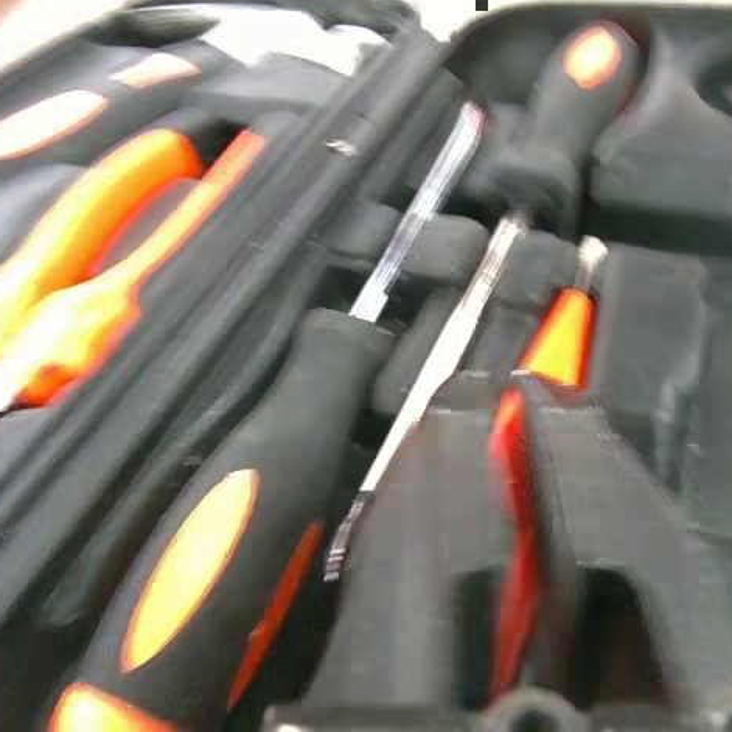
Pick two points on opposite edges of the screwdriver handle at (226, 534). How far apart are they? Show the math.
Real span ≈ 2.4 cm
Edges: (175, 505), (301, 577)
Apparent span = sqrt((301 - 175)^2 + (577 - 505)^2) = 145 px
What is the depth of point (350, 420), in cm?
11.3
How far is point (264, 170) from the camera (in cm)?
15.3
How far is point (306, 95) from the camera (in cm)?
18.1
